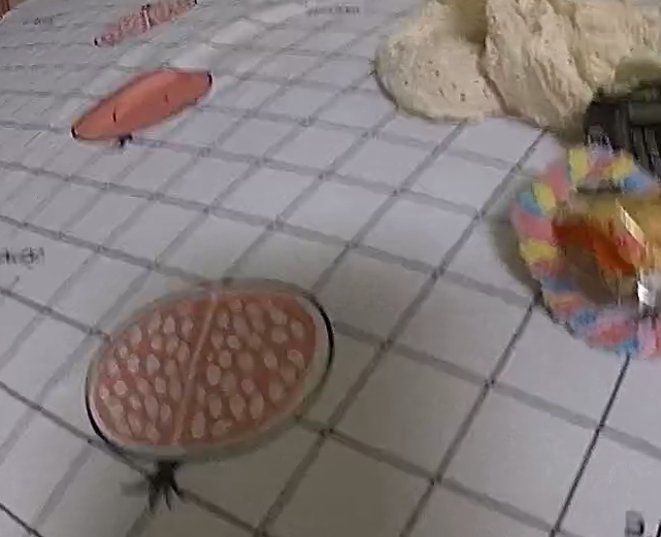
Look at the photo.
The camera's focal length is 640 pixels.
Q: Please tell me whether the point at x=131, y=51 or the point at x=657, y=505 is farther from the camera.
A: The point at x=131, y=51
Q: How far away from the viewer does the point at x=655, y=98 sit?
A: ~16.8 centimetres
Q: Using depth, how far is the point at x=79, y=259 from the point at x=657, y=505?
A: ~20.0 centimetres
